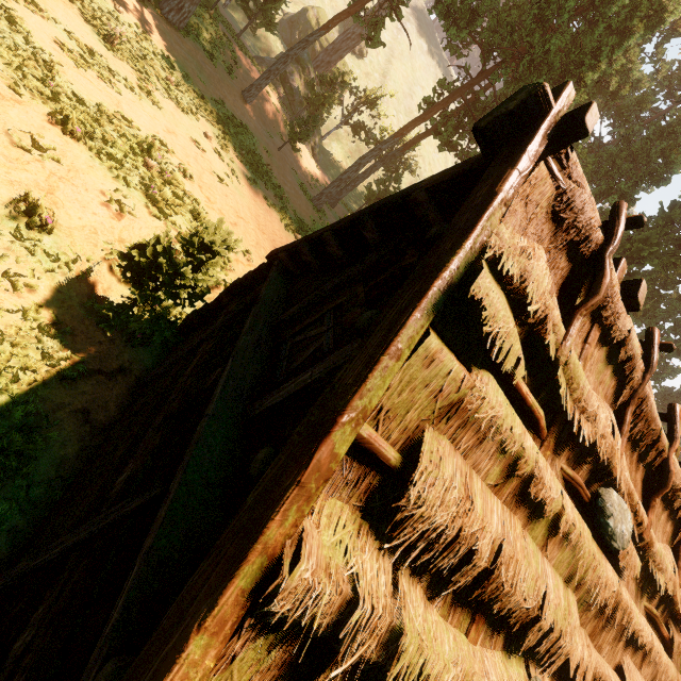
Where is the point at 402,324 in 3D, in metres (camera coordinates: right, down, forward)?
(0.39, -0.10, 2.15)

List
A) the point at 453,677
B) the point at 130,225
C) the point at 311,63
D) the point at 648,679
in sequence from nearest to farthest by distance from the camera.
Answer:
the point at 453,677 → the point at 648,679 → the point at 130,225 → the point at 311,63

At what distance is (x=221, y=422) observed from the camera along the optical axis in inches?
133

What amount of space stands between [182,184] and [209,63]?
14414 millimetres

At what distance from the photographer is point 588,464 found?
3.77 m

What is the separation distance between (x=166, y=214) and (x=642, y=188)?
171 ft

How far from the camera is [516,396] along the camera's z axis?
9.31 feet

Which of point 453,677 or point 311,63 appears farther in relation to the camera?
point 311,63

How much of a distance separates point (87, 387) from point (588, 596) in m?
8.05

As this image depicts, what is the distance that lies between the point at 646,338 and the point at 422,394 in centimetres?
428

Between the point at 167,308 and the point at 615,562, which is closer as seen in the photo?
the point at 615,562

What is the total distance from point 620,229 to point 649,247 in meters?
41.9

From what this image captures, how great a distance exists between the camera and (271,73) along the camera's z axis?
71.3 feet

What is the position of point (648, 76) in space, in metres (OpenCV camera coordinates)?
(28.55, -24.51, 31.56)

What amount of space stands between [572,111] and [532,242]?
130 centimetres

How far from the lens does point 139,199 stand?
8.77m

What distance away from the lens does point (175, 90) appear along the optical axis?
51.9ft

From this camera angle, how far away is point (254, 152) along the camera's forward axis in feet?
70.3

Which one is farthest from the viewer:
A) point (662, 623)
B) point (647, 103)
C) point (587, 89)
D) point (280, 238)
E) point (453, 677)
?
point (647, 103)

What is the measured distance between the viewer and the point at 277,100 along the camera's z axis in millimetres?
28156

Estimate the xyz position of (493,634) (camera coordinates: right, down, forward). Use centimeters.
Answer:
(125, 241, 279)

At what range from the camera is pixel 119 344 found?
7.43 metres

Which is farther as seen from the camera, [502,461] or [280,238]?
[280,238]
